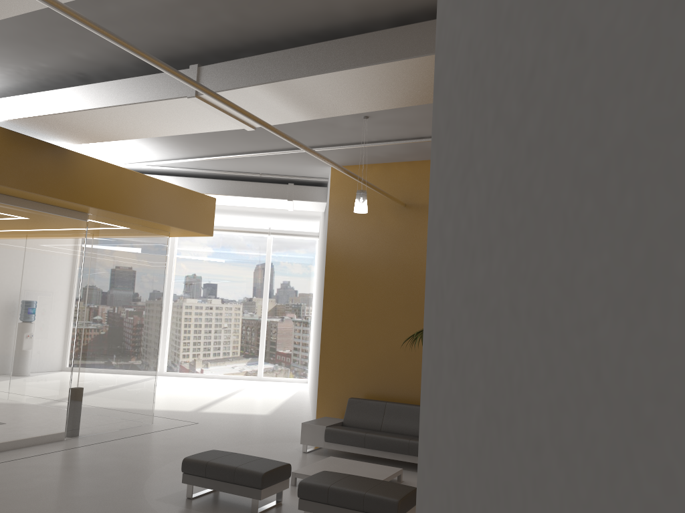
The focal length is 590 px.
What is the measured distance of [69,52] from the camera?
6.09 meters

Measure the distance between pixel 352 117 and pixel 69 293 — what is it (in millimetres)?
4761

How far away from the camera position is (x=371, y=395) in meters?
9.25

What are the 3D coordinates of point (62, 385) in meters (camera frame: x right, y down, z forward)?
(-3.98, 1.83, 8.43)

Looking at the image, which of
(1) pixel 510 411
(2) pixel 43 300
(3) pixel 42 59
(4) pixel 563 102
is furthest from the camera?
(2) pixel 43 300

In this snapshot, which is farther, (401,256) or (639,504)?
(401,256)

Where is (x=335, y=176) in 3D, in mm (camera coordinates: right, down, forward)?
(-118, -1359, 10001)

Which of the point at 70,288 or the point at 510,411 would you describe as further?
the point at 70,288

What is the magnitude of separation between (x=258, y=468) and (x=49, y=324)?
13.6 ft

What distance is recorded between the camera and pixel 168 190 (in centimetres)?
962

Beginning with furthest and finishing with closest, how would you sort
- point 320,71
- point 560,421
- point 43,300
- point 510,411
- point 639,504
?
point 43,300
point 320,71
point 510,411
point 560,421
point 639,504

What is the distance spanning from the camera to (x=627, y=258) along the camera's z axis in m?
0.68

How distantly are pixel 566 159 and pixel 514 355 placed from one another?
1.14 feet

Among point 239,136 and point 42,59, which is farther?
point 239,136

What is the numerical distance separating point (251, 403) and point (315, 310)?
8.81ft

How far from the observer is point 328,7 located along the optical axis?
4917 millimetres

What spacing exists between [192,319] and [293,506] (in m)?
12.1

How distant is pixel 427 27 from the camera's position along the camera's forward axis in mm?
4768

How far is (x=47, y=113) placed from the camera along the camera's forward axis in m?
6.70

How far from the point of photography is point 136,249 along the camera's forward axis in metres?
9.66

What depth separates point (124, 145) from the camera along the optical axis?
946cm

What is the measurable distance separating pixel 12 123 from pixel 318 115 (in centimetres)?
384

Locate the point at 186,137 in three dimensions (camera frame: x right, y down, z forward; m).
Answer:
(-2.33, -1.78, 8.83)
